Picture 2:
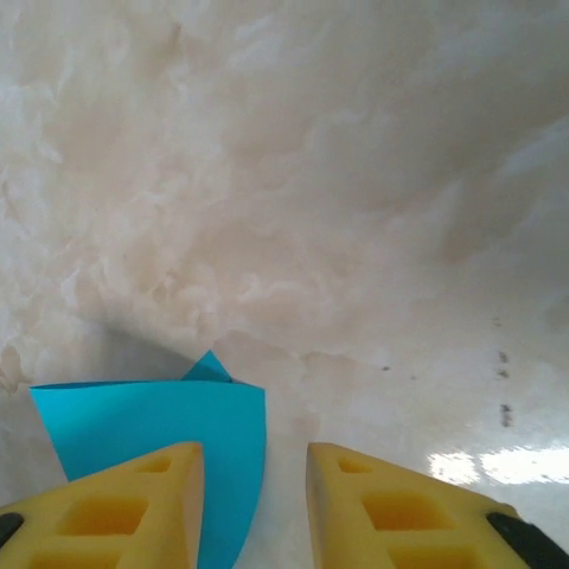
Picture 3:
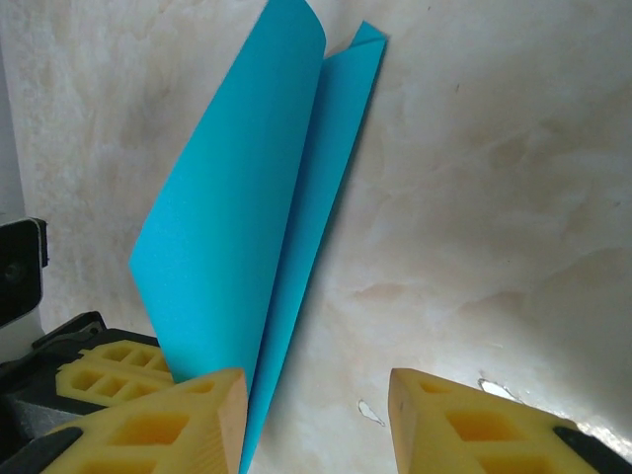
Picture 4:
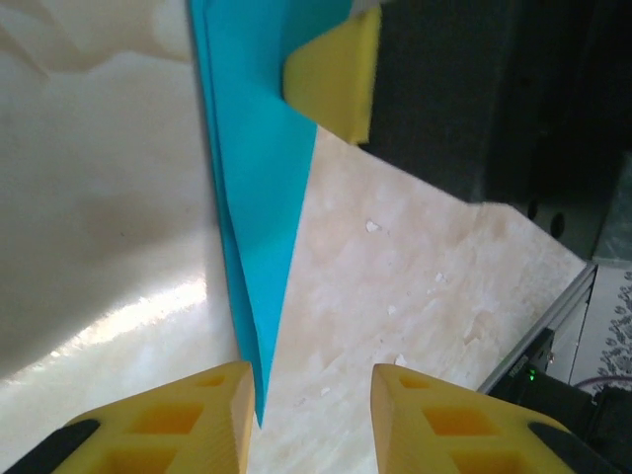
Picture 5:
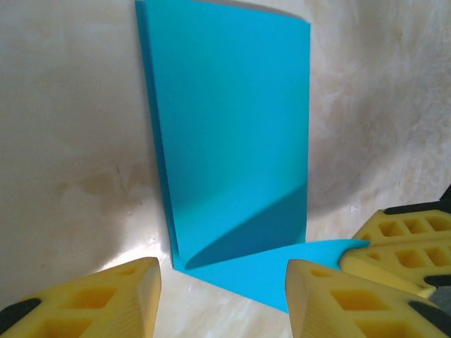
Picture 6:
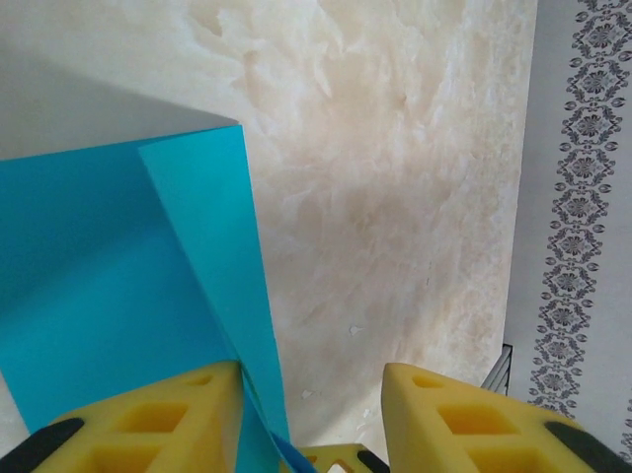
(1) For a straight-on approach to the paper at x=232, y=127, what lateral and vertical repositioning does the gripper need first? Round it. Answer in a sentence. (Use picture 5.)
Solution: To point right at the paper at x=232, y=127, I need to shift 0.00 m to the right and 0.04 m up.
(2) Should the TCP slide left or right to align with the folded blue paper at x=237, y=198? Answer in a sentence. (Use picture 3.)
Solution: Measured against the claw, the folded blue paper at x=237, y=198 lies left.
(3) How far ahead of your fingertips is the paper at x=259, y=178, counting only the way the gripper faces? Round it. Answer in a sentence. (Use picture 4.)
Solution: Projected onto the approach axis, the distance from the fingertips to the paper at x=259, y=178 comes to 0.05 m.
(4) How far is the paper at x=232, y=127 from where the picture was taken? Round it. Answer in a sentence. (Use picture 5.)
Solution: The paper at x=232, y=127 appears at a camera distance of 0.12 m.
